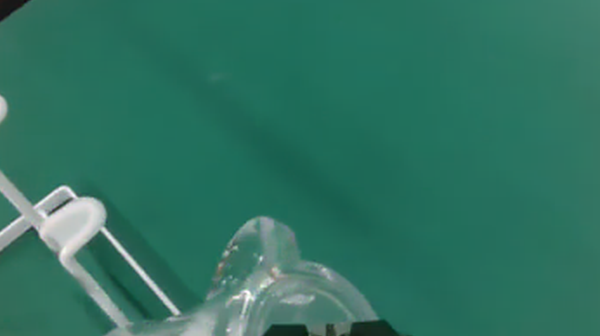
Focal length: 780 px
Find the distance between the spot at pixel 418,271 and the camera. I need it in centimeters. 47.9 centimeters
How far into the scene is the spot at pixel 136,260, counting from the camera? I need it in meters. 0.499 meters
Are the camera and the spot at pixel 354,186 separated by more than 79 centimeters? no
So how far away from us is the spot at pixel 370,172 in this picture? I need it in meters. 0.510 meters
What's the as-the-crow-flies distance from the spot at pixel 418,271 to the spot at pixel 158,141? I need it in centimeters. 19.5 centimeters
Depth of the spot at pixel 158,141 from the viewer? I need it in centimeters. 53.4 centimeters
